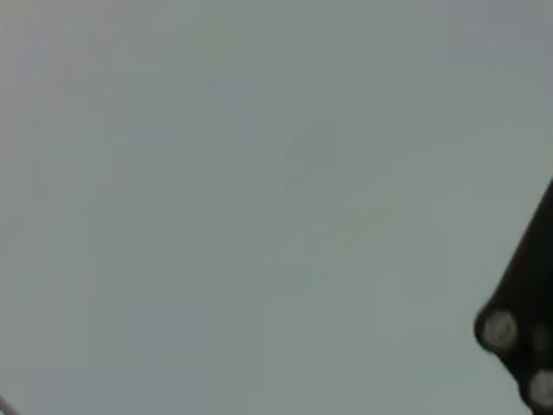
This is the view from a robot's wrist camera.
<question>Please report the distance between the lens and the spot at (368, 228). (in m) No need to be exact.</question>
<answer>0.53 m from the camera.</answer>
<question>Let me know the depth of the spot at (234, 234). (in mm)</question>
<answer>The depth is 477 mm.</answer>
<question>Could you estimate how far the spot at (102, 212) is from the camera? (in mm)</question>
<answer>Around 438 mm.</answer>
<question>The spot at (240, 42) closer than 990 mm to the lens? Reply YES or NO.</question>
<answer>YES.</answer>
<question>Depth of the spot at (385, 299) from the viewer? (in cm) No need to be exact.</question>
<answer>53 cm or so.</answer>
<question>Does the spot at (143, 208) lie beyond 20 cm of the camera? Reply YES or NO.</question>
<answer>YES.</answer>
